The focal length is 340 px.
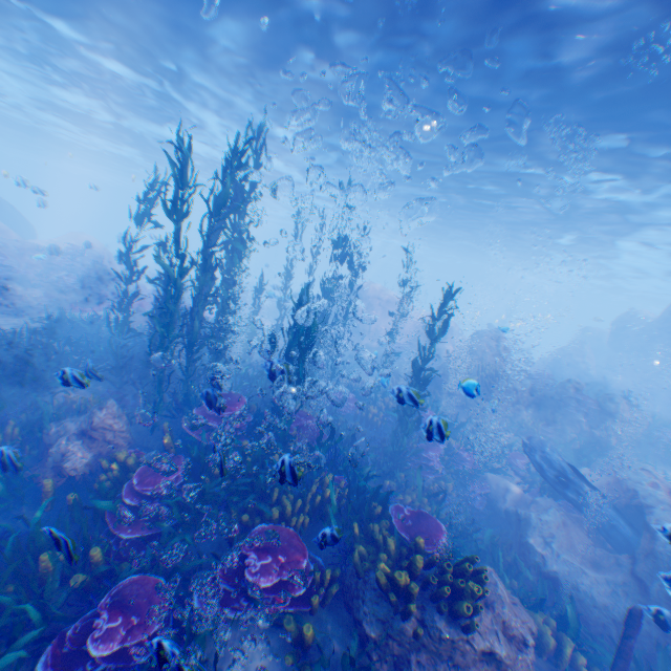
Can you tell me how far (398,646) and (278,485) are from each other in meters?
3.48

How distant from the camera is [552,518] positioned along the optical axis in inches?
351

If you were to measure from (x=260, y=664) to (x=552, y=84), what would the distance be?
15535 millimetres

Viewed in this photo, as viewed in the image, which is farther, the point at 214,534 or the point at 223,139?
the point at 223,139

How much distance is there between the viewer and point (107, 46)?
47.3ft

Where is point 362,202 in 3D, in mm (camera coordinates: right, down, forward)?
(2567, -12736, 32219)

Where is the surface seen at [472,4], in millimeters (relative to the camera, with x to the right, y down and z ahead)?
(3349, -8095, 8211)

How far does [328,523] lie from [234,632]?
231 centimetres

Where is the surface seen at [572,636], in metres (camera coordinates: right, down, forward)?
(4.42, 5.61, 6.25)

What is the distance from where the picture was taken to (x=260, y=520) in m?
6.30

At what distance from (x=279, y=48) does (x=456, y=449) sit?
51.5 feet

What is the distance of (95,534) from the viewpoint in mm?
5742

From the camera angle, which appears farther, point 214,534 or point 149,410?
point 149,410

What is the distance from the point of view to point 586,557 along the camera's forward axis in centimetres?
851

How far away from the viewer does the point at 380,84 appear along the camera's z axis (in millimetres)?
12406

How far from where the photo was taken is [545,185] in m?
17.8

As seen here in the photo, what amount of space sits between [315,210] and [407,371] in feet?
101

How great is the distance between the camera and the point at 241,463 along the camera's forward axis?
717cm

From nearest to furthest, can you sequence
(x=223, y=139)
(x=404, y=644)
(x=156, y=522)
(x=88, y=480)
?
1. (x=404, y=644)
2. (x=156, y=522)
3. (x=88, y=480)
4. (x=223, y=139)

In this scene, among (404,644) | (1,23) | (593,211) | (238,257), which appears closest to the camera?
(404,644)

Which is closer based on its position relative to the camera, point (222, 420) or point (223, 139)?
point (222, 420)

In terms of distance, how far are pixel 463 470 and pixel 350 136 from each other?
16722 millimetres

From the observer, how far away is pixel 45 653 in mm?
4180
